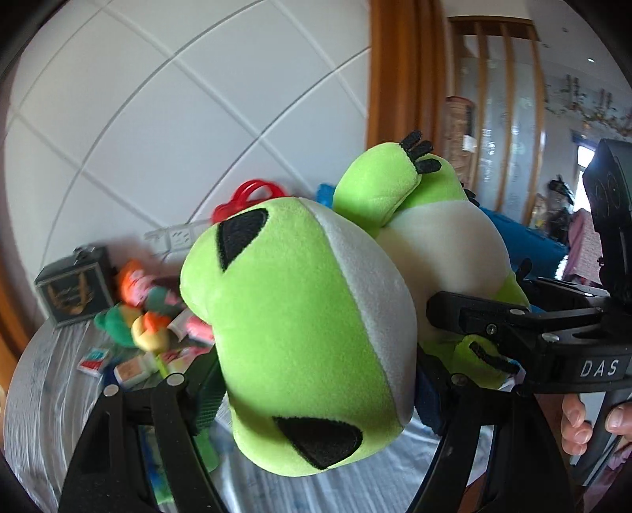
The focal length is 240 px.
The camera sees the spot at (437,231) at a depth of 13.0 cm.
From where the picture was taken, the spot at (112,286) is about 54.2 cm away.
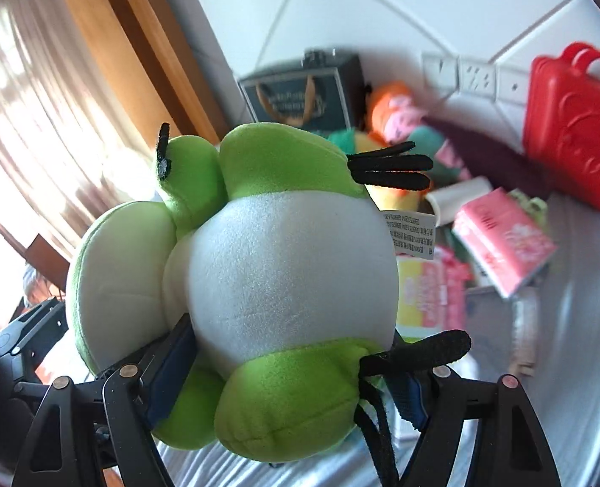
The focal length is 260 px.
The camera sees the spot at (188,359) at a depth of 9.1 cm.
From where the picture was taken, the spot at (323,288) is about 9.1 cm away.
